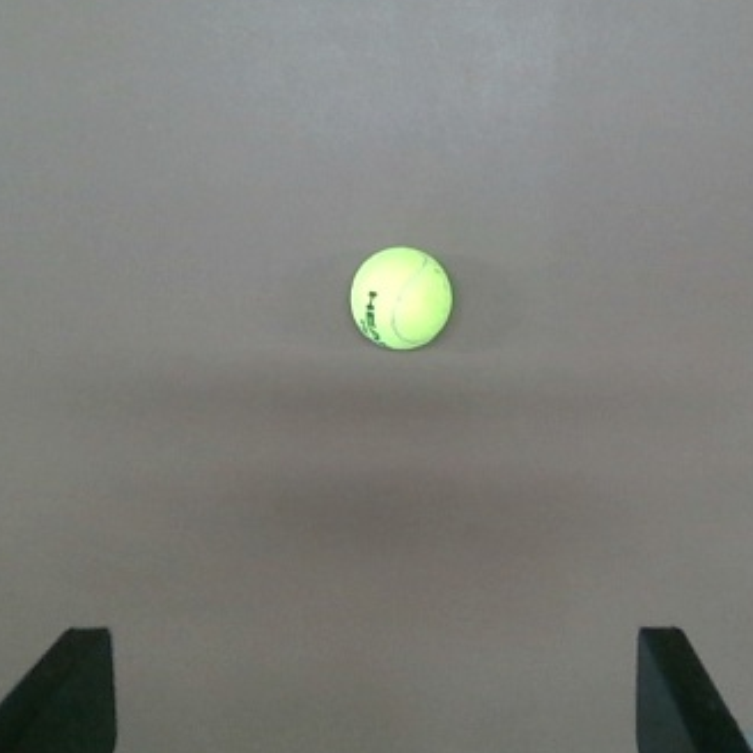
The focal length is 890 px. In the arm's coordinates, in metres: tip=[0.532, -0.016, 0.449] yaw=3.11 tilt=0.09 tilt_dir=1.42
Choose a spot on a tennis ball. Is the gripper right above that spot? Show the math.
Tennis ball: at (398, 290)
Where the gripper would land: (424, 292)
Error right in the image ≈ -0.016 m
Error up in the image ≈ 0.003 m
Image right, in the arm's axes = (cos(yaw), sin(yaw)) = (cos(3.11), sin(3.11)) = (-1.000, 0.032)
Image up, in the arm's axes = (-sin(yaw), cos(yaw)) = (-0.032, -1.000)
Move = error right × image right + error up × image up = -0.016 × (-1.000, 0.032) + 0.003 × (-0.032, -1.000) = (0.016, -0.004) m
New position = tip + move = (0.532, -0.016) + (0.016, -0.004) = (0.548, -0.020) m
Length of the move = √(0.016² + (-0.004)²) = 0.016 m
Lined up (within 0.02 m)? 0.016 < 0.02, so yes
